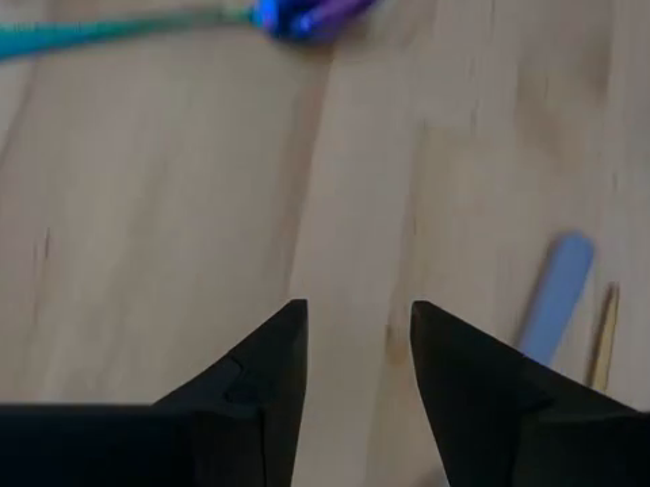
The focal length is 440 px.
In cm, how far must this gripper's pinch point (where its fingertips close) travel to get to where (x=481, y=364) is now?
4.1

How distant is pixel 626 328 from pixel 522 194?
0.078 m

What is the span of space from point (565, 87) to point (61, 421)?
250 mm

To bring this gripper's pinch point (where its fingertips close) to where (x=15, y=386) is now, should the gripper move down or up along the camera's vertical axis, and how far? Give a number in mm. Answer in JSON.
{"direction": "down", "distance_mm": 39}

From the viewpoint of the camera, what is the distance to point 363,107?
0.210m

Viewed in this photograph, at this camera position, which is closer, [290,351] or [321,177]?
[290,351]

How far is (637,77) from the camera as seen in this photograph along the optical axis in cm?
22.3

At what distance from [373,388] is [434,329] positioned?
0.111 m

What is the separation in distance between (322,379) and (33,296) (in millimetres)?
128

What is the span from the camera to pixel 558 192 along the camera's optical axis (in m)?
0.209

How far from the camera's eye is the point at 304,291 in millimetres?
193

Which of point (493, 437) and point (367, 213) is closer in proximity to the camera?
point (493, 437)

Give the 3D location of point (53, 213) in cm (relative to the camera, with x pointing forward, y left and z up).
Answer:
(19.1, 11.9, 1.3)

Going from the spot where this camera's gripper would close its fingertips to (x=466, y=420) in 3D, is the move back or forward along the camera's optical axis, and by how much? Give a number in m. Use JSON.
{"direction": "back", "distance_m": 0.035}

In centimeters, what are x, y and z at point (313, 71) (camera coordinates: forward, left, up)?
(21.1, 0.6, 8.3)

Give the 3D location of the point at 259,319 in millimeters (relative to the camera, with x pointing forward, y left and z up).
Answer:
(190, 28, -33)

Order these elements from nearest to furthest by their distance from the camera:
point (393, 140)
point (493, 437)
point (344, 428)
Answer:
point (493, 437) < point (344, 428) < point (393, 140)

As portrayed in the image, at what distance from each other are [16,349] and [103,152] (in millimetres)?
92

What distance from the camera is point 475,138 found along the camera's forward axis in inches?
8.31

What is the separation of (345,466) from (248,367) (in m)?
0.137

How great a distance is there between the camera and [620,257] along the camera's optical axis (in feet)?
0.675

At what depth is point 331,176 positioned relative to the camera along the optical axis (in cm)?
20.3

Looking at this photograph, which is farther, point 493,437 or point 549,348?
point 549,348

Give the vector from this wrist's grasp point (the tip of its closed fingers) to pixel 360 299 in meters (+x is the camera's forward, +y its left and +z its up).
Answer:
(0.085, -0.006, -0.005)

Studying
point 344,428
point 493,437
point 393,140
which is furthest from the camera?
point 393,140

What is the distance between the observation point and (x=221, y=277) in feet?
0.629

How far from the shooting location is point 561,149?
0.213m
